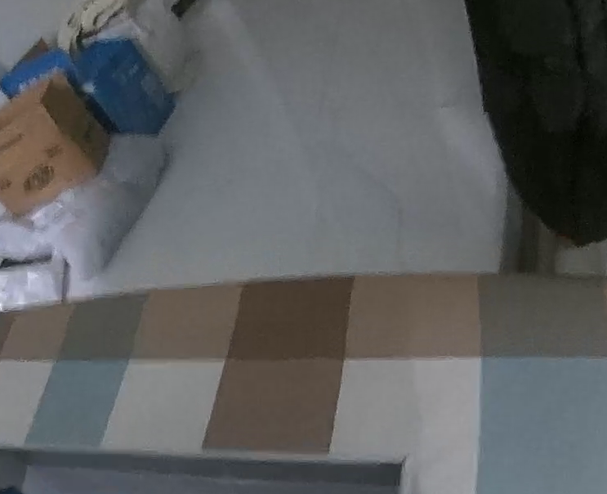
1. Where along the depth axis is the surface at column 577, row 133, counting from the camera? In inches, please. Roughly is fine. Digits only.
12
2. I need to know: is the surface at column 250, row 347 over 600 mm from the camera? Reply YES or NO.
NO
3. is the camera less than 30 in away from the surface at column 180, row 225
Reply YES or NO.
NO
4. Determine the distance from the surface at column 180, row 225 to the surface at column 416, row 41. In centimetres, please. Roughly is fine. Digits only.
82
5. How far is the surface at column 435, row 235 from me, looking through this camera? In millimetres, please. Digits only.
824
